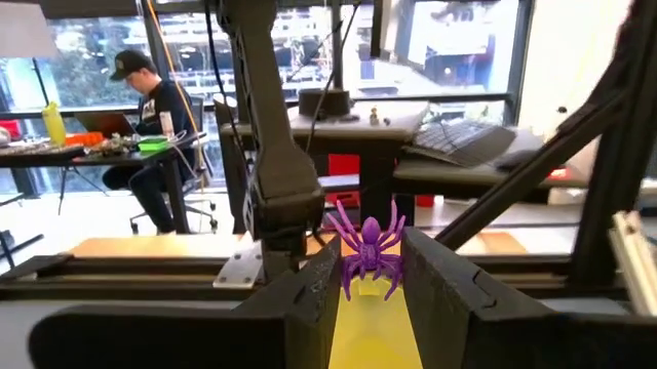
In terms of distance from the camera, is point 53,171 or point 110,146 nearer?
point 110,146

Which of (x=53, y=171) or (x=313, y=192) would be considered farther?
(x=53, y=171)

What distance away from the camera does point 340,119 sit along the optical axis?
812 millimetres

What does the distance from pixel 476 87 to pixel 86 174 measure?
12.063ft

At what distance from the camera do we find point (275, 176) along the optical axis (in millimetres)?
357

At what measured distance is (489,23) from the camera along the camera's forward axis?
2.78 metres

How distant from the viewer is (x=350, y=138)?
70.9 centimetres

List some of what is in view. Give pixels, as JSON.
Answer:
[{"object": "purple spider trinket", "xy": [369, 249]}]

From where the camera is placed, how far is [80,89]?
2.89 meters

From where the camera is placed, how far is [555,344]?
41mm

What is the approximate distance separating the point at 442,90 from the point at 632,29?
9.618ft

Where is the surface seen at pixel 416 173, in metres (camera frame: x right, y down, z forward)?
(0.175, -0.030, 0.687)

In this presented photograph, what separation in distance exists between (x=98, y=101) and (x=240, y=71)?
324.7cm

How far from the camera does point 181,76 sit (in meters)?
2.90

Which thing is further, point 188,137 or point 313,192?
point 188,137

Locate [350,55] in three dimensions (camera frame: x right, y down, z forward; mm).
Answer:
(170, -1180, 2956)

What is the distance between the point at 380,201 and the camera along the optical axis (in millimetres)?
747

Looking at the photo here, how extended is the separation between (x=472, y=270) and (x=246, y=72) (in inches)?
14.36
